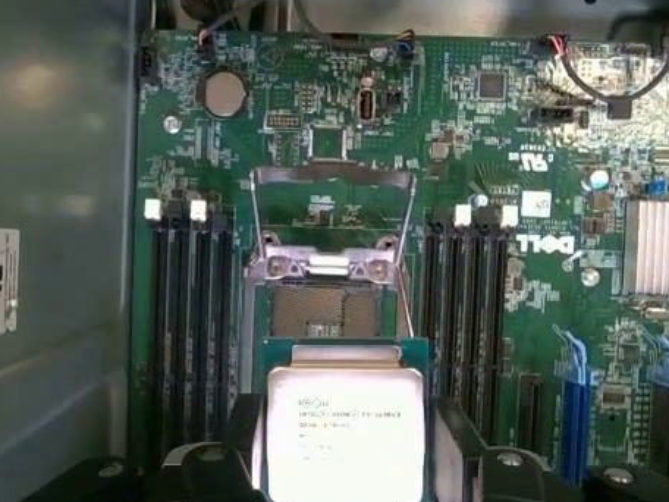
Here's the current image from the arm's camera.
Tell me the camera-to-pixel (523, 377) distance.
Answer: Around 0.270 m.
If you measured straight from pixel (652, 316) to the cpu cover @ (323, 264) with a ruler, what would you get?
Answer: Around 0.152 m.
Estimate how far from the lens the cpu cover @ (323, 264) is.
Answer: Around 0.259 m.
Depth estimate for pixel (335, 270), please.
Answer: Around 0.260 m.
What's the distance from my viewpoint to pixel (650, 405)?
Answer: Around 0.273 m.
